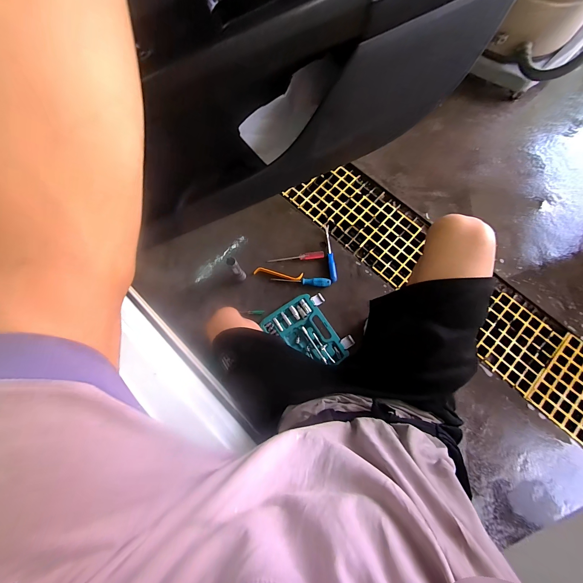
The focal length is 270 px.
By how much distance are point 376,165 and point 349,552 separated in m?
1.128

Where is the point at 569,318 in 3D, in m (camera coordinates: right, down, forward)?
(0.917, 0.091, 0.908)

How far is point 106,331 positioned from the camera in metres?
0.158

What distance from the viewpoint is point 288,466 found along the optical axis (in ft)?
0.897

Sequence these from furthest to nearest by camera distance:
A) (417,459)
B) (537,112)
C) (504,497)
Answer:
(537,112) → (504,497) → (417,459)

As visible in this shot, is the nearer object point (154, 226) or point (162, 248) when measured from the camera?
point (154, 226)

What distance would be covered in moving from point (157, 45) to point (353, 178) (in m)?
0.863

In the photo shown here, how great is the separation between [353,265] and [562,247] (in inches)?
27.22

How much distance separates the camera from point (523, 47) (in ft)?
3.007

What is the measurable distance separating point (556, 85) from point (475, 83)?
32.4 cm

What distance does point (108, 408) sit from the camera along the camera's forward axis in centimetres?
14.6

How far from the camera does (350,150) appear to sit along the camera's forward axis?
56.0 centimetres

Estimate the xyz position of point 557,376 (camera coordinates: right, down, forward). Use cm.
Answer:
(83.9, 26.8, 86.6)

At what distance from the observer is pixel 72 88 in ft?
0.382

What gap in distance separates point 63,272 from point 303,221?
92.8 cm

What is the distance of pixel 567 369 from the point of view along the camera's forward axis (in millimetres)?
875

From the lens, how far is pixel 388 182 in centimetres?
105.2

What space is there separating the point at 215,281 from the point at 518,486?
1.100 meters

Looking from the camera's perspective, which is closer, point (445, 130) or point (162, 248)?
point (162, 248)

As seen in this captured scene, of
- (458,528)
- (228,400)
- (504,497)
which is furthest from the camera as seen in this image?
(504,497)

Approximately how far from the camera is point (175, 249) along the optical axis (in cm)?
93.4

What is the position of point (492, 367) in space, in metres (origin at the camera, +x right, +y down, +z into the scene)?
(0.634, 0.238, 0.866)

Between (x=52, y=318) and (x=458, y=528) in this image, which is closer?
(x=52, y=318)
